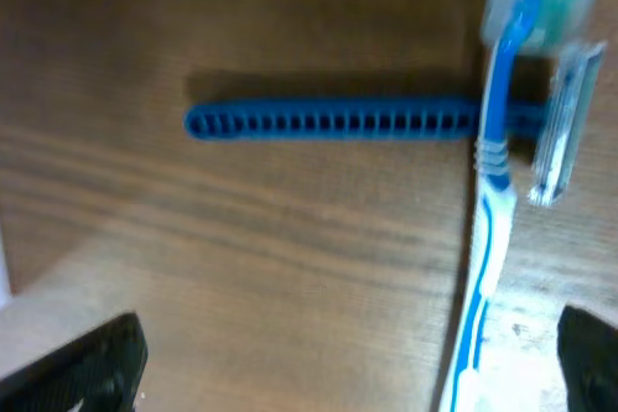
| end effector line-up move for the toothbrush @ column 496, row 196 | right by 5.0 cm, up by 1.6 cm |
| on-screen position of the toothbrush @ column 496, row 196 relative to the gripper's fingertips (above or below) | above |
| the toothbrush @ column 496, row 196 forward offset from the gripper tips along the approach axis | 4.3 cm |
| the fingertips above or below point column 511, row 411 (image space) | above |
